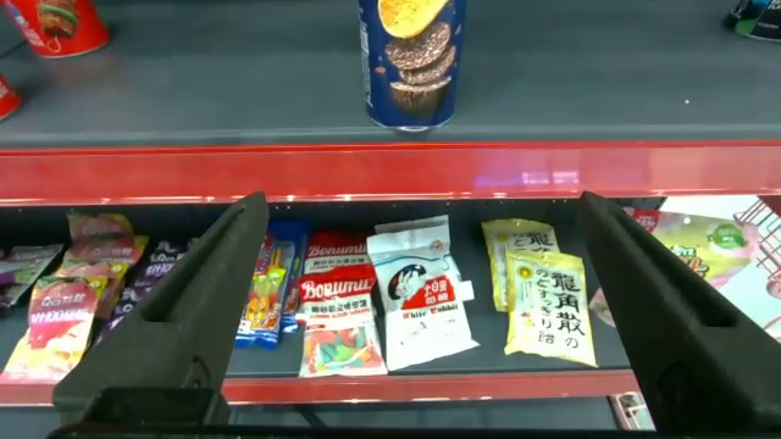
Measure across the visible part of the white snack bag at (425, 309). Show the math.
True size ≈ 20.7 cm
Opposite edges: (413, 231), (434, 359)
Size in the image = √((434 − 413)² + (359 − 231)²) = 130 px
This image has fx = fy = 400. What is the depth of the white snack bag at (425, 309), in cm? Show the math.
Distance = focal length × true size ÷ size in the image = 400 × 20.7 ÷ 130 = 63.7 cm
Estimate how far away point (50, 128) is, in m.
0.29
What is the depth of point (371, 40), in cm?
24.5
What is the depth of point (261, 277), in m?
0.66
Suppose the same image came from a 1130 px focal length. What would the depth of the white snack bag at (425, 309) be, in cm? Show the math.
Distance = focal length × true size ÷ size in the image = 1130 × 20.7 ÷ 130 = 179.9 cm
